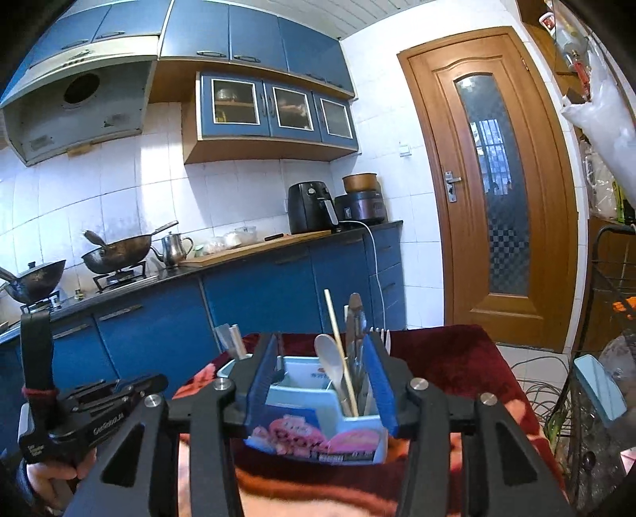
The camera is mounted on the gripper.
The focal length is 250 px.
Checking: how far is point x=349, y=292 from my camera right now in feet? 4
how far apart point x=338, y=276 and point x=369, y=153
(Unit: feet) 3
Which of the two, point x=338, y=276 or point x=380, y=243, is further from the camera? point x=380, y=243
Please tell me whether point x=369, y=153 or point x=293, y=360 is farther from the camera. point x=369, y=153
Let me know the depth of point x=171, y=260. (Unit: feet) 3
